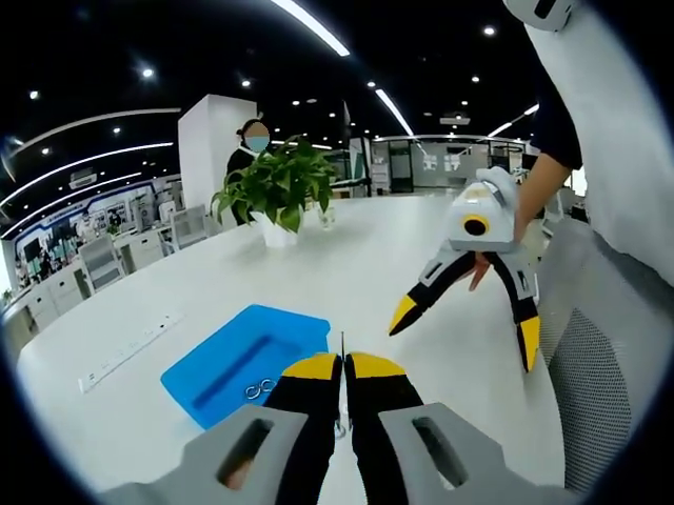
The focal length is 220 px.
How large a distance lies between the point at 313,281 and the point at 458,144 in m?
6.09

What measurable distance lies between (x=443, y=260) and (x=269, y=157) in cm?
60.1

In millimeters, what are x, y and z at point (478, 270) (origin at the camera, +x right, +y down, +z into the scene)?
(182, 24, 255)

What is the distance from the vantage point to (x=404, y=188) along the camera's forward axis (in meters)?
5.58

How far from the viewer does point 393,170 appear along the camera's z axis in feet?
18.11

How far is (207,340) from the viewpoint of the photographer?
0.20 meters

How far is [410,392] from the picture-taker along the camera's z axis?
0.219 ft

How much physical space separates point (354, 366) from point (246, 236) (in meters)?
0.93

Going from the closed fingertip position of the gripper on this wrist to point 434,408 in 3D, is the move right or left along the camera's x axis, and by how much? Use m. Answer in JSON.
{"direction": "right", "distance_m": 0.026}

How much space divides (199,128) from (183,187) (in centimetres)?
107.6

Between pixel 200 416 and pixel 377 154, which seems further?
pixel 377 154

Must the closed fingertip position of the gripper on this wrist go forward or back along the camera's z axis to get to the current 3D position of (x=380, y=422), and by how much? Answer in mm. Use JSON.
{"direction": "back", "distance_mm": 66}

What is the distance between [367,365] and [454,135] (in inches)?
251.54

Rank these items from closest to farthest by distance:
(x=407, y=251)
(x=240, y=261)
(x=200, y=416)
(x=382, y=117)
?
(x=200, y=416) → (x=407, y=251) → (x=240, y=261) → (x=382, y=117)

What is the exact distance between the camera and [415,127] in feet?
16.50

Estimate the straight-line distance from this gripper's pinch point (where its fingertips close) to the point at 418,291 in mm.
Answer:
151

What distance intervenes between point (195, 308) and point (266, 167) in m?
0.42

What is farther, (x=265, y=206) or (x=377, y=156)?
(x=377, y=156)

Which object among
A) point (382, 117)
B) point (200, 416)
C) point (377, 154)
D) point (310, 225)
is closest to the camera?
point (200, 416)

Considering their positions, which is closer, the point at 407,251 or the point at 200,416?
the point at 200,416

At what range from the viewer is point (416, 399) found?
62 mm

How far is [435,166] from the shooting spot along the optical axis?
516.2cm

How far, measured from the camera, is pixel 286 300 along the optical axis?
0.38 metres

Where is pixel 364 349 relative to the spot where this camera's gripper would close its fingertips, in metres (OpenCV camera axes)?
(0.025, 0.060, 0.138)

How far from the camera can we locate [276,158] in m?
0.61

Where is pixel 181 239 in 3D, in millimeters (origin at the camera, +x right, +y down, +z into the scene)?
(-1815, -156, 2052)

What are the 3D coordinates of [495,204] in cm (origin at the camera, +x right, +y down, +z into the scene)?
(14.5, -4.6, 16.9)
